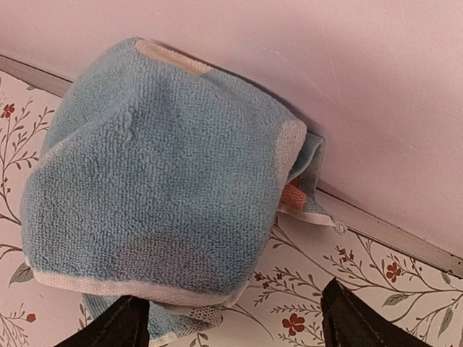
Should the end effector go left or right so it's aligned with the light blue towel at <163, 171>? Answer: Left, that's it.
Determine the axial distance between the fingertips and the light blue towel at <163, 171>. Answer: 1.7 cm forward.
